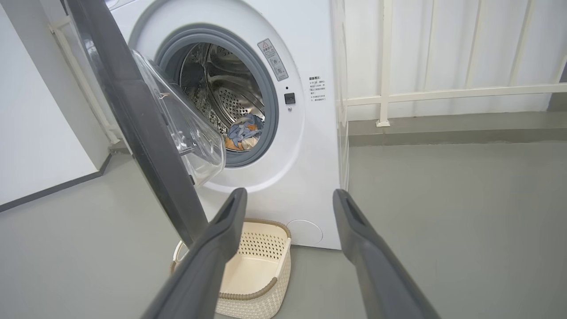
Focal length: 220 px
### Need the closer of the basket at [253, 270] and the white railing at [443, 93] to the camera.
the basket

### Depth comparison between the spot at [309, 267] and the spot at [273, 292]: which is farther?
the spot at [309, 267]

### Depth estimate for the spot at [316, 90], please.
0.406 metres

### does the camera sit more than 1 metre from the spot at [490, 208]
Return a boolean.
false

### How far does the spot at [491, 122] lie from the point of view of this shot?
1.001 metres

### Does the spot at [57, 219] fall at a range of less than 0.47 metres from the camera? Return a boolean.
false

